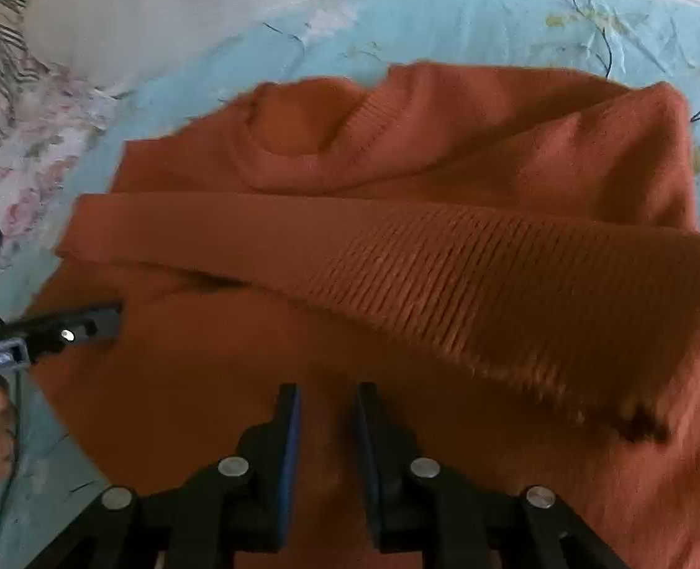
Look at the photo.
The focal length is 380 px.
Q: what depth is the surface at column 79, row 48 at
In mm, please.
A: ~443 millimeters
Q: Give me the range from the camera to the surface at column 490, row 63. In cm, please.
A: ~21.2 centimeters
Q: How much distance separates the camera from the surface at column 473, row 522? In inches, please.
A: ~2.4 inches
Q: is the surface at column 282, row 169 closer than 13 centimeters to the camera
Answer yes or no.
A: no
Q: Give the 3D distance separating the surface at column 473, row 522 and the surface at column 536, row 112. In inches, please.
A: ~7.0 inches
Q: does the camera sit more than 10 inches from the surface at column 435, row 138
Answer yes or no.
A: no
